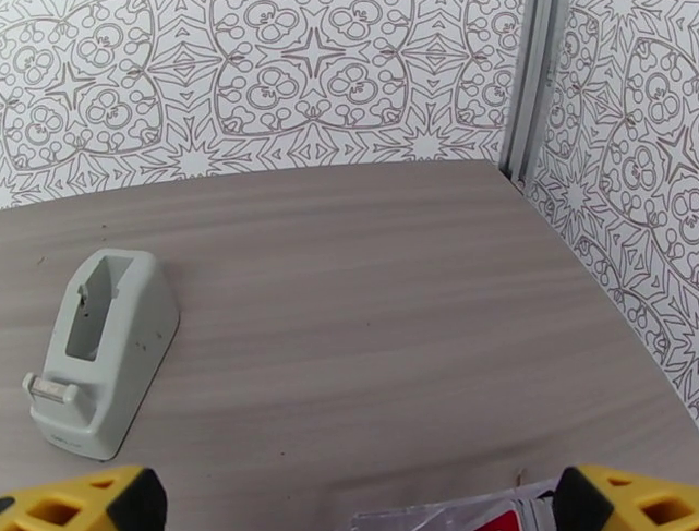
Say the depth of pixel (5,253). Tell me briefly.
31.6 centimetres.
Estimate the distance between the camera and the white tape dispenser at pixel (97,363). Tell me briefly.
I'd say 19.8 centimetres.
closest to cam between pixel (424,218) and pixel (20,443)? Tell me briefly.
Pixel (20,443) is closest.
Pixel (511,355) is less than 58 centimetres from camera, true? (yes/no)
yes
